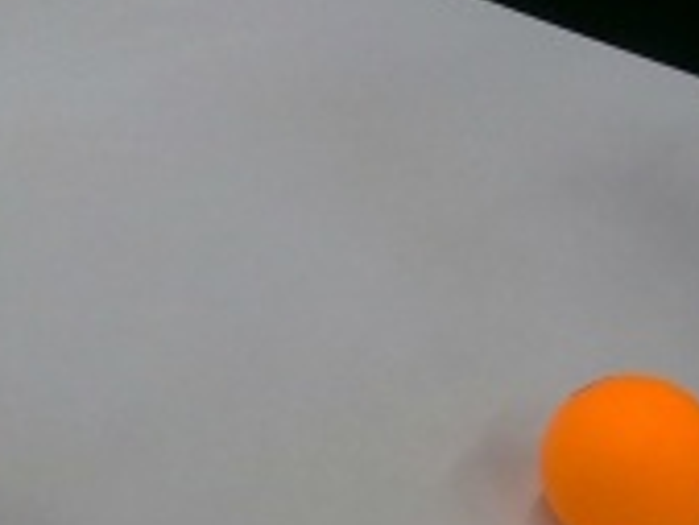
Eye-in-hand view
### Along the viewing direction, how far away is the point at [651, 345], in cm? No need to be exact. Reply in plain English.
28 cm.

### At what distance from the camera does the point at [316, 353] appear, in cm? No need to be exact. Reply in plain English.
The depth is 25 cm.

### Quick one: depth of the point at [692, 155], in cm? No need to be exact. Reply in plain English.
41 cm, roughly.

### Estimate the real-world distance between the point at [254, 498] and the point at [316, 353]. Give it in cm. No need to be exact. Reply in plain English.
It comes to 6 cm.

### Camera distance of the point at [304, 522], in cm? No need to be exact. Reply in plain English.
I'd estimate 20 cm.

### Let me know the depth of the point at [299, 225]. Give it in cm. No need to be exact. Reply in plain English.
Maybe 30 cm.

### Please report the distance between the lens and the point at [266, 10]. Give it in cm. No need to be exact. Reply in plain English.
It's 47 cm away.

